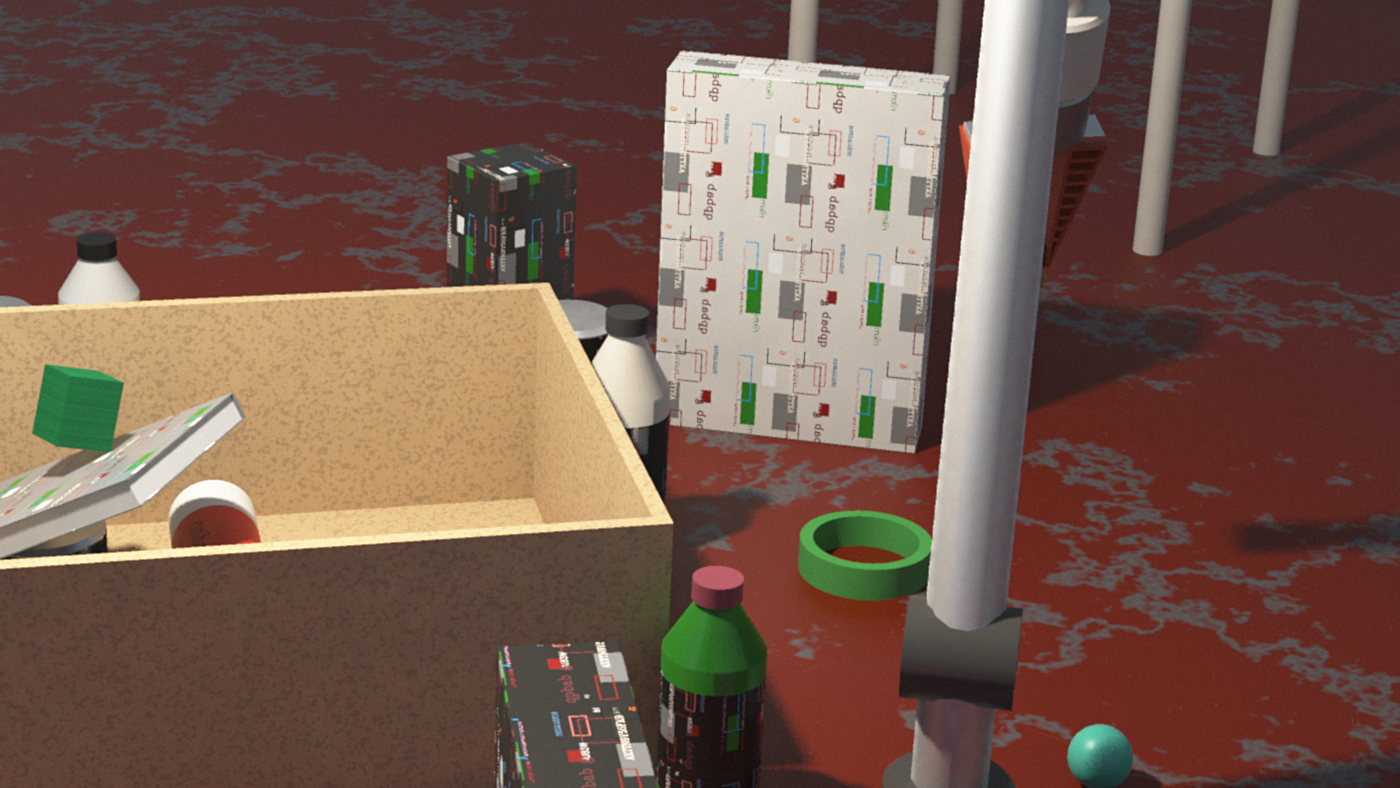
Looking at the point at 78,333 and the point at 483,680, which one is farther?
the point at 78,333

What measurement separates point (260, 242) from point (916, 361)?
71.6 cm

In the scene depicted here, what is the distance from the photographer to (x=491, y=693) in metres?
1.555

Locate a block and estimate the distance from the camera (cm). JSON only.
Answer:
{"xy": [77, 408], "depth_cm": 169.0}

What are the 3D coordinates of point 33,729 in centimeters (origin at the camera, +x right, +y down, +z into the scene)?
(-38.0, 19.1, 149.3)

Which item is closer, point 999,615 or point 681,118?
point 999,615

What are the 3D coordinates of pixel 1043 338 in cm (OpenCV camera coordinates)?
(30.1, -4.9, 229.8)

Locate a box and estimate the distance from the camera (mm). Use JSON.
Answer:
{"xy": [799, 247], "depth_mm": 2011}

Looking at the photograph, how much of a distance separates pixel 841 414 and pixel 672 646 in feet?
1.852

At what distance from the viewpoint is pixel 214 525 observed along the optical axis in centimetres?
175.0

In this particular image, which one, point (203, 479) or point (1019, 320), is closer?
point (1019, 320)

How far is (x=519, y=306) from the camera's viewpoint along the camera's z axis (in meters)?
1.885

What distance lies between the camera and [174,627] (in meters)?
1.489

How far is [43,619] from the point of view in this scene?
4.816 feet

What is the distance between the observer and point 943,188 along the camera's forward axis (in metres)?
2.669

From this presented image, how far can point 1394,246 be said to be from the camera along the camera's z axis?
2563mm

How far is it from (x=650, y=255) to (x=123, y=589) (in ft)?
3.426

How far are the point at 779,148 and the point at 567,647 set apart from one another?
0.772 meters

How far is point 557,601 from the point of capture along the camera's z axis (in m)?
1.541
